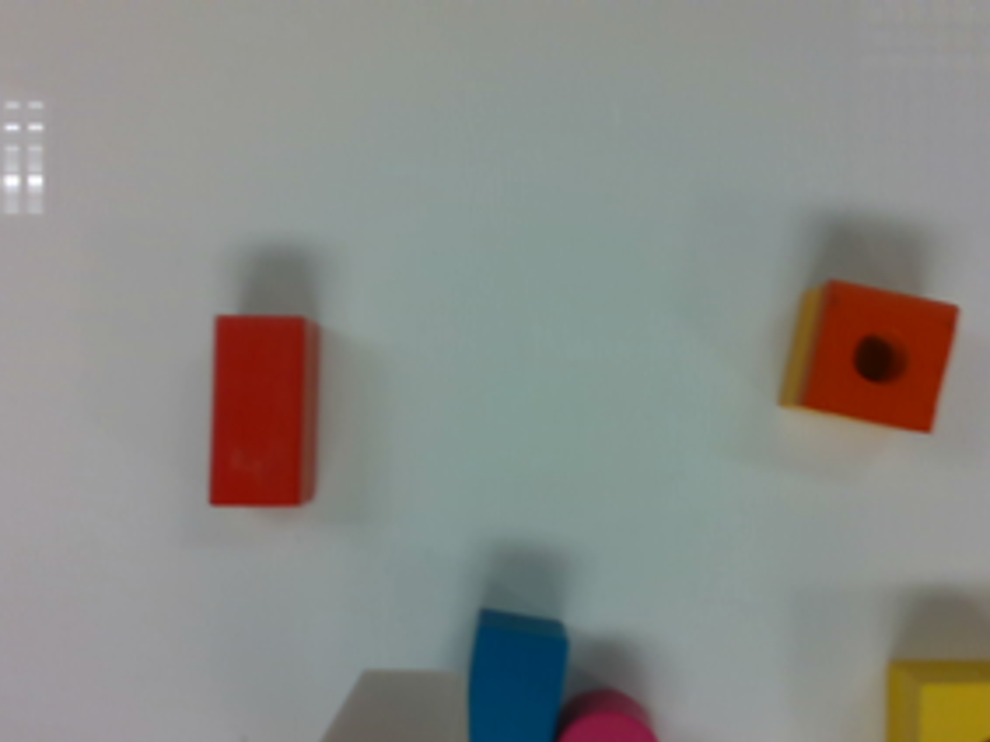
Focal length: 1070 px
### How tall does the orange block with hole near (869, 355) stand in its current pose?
3.0 cm

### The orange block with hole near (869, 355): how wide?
4.5 cm

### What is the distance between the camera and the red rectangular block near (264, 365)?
33.1 cm

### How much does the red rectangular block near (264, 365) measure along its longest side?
5.8 cm

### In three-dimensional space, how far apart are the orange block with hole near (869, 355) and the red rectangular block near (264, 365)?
19.0 cm

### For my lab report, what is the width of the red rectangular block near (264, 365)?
3.0 cm

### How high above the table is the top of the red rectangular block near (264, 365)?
2.8 cm

